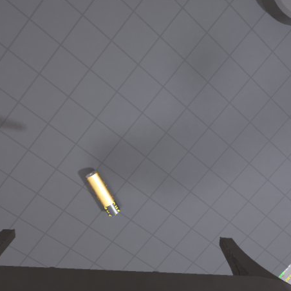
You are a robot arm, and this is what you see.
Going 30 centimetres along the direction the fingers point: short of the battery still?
no

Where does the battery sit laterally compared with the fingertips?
left: 2.5 centimetres

